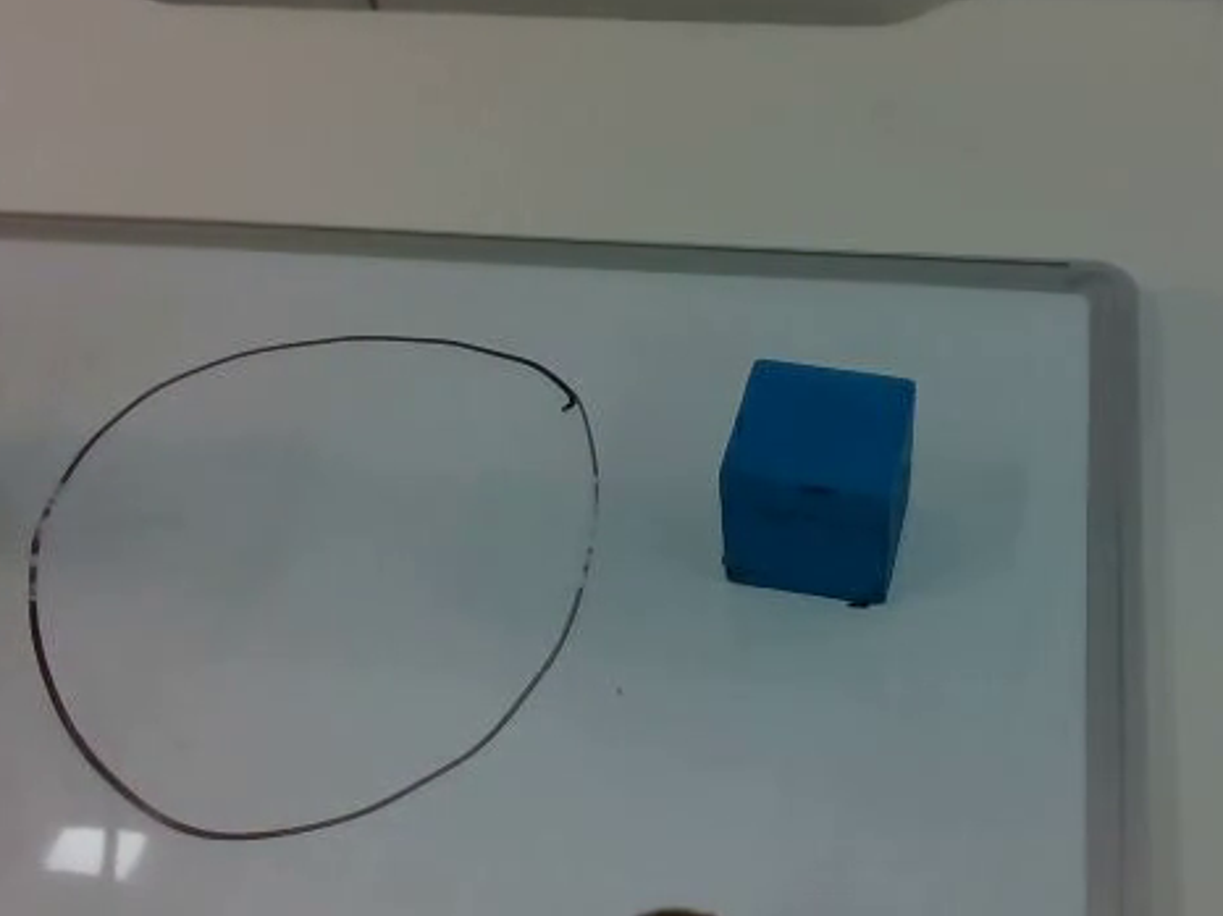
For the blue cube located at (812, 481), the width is 5.2 cm.
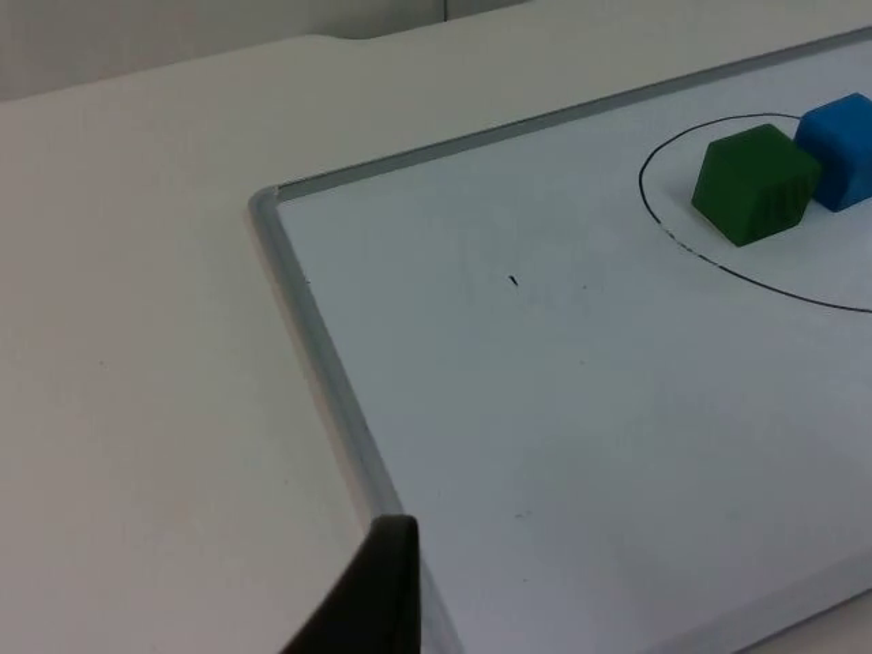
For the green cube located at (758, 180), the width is 7.6 cm.
